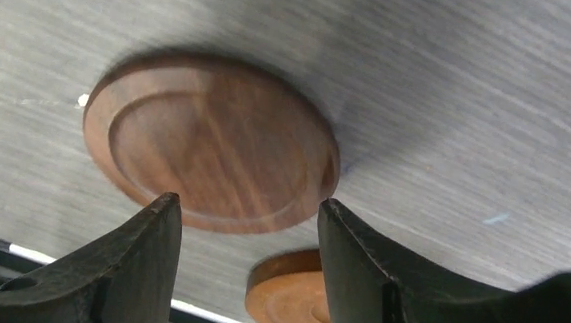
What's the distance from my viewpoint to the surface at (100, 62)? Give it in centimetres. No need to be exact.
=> roughly 13 centimetres
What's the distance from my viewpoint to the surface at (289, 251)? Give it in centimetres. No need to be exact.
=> roughly 21 centimetres
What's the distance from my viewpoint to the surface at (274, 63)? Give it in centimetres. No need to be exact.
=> roughly 12 centimetres
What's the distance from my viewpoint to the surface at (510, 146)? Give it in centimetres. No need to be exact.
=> roughly 14 centimetres
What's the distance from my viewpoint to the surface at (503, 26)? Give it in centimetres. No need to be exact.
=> roughly 11 centimetres
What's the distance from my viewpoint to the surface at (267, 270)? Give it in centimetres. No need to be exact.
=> roughly 21 centimetres
